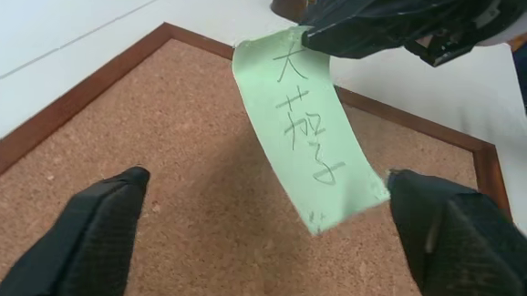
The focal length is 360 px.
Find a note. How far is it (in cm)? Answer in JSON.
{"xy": [305, 126], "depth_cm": 13.4}
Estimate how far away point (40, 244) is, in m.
0.065
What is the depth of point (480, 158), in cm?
26.5
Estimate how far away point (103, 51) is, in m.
0.292
